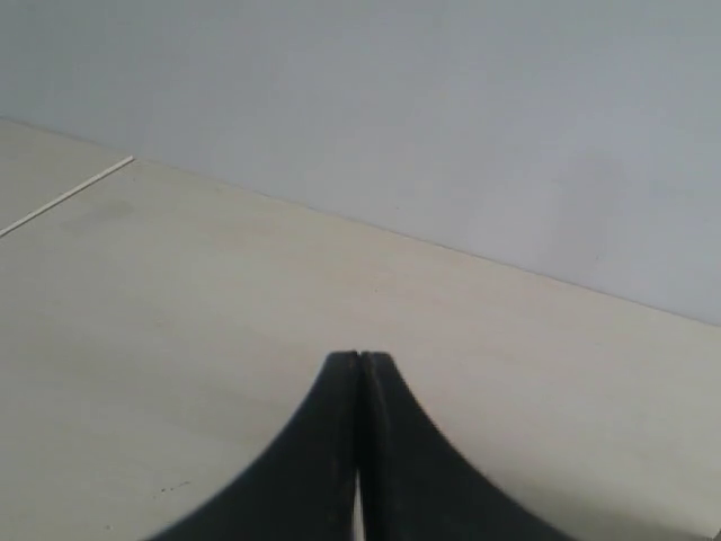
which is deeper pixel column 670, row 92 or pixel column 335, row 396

Pixel column 670, row 92

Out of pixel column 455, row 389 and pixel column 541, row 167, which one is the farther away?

Pixel column 541, row 167

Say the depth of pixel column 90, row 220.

58cm

